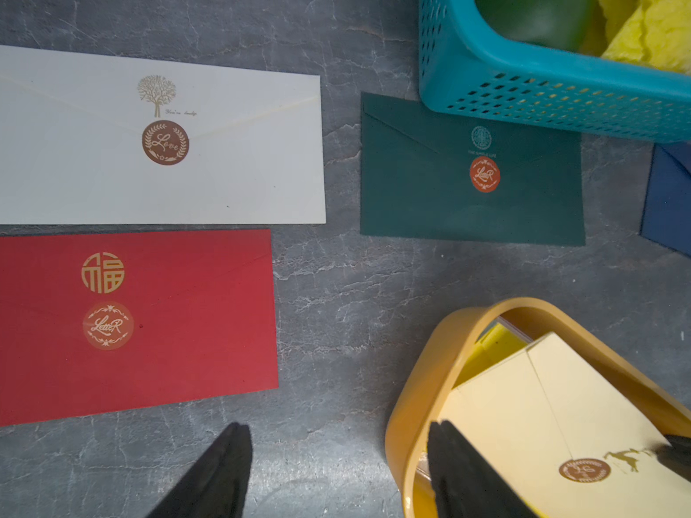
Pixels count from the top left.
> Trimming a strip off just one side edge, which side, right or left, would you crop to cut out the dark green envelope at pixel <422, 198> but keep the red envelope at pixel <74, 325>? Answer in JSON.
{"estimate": "right"}
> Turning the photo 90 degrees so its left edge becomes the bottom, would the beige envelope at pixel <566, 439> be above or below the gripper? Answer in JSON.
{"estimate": "above"}
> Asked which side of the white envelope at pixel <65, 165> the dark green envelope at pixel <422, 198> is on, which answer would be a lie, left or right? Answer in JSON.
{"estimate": "left"}
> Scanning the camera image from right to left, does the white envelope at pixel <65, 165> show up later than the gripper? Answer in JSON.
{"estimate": "yes"}
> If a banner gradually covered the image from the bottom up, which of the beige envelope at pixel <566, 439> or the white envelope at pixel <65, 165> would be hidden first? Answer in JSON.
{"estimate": "the beige envelope"}
